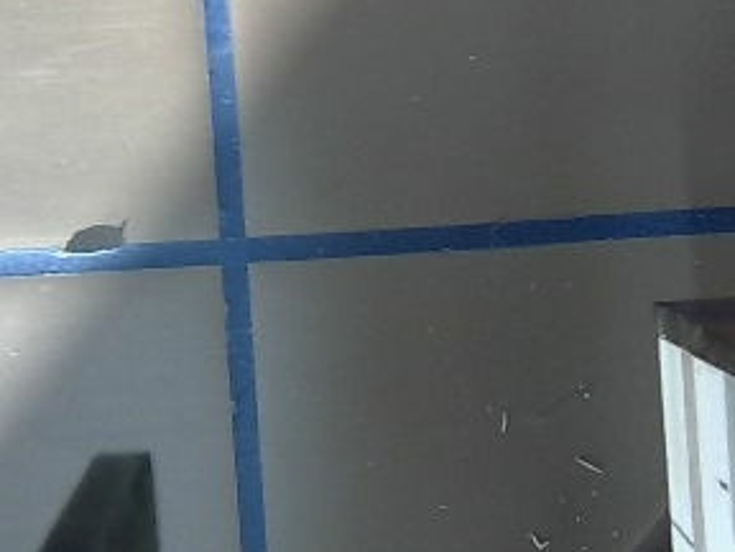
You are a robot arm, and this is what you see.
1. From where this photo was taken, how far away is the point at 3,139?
44.2 centimeters
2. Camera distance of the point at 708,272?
44.7 centimeters
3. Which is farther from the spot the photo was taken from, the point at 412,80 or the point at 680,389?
the point at 412,80
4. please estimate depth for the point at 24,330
45.0 centimeters
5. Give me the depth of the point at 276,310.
44.9 centimeters
